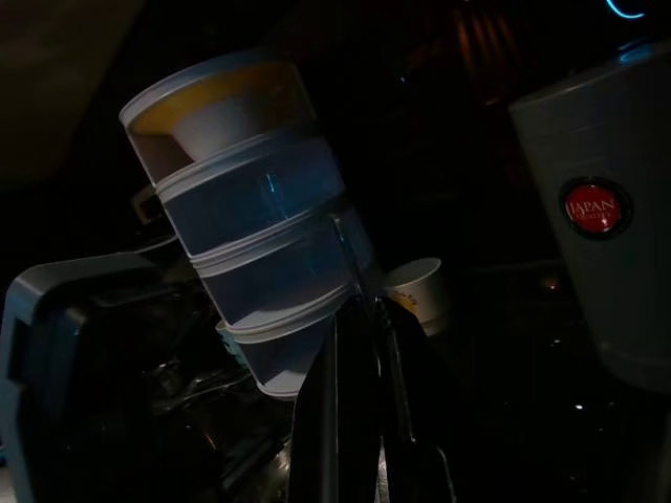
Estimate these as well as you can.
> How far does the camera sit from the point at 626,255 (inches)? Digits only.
11.2
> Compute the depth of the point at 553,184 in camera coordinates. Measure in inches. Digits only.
12.0
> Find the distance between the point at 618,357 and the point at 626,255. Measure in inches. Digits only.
3.9
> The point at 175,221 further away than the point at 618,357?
Yes.
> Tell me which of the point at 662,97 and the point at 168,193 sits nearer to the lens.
point at 662,97
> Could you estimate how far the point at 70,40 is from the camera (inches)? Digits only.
22.5
